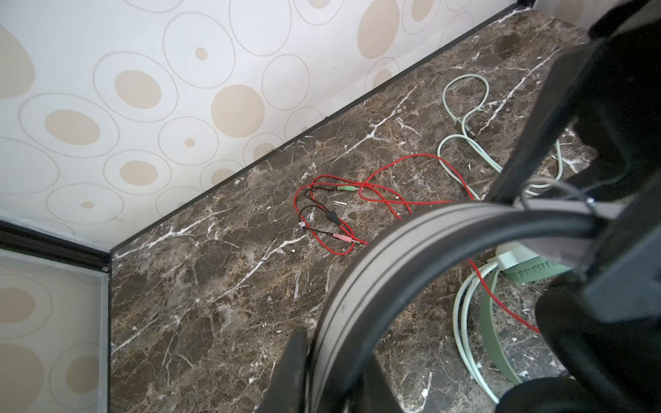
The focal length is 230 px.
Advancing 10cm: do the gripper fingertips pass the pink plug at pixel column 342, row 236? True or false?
false

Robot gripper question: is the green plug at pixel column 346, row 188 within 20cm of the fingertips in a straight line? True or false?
false

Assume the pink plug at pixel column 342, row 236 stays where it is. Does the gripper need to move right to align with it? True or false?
true

